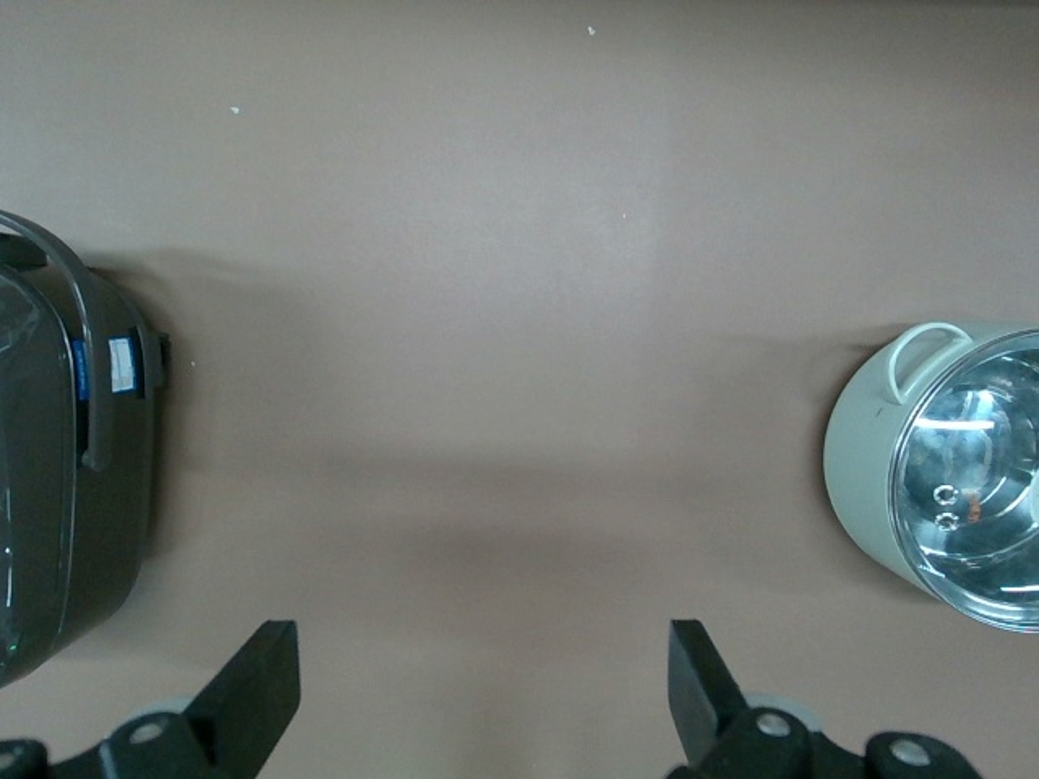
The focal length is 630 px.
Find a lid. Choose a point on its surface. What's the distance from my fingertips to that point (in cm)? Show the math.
Where the fingertips would meet: pixel (485, 634), depth ≈ 16.4 cm
Lid: pixel (965, 469), depth ≈ 56.3 cm
Forward = object depth − fingertip depth = 56.3 − 16.4 = 39.9 cm
Right of the fingertips ≈ 40.8 cm
Down from the fingertips ≈ 0.4 cm
Total distance = √(forward² + right² + down²) = √(39.9² + 40.8² + 0.4²) = 57.1 cm
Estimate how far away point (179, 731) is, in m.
0.10
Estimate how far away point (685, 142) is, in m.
0.58
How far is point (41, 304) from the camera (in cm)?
46.8
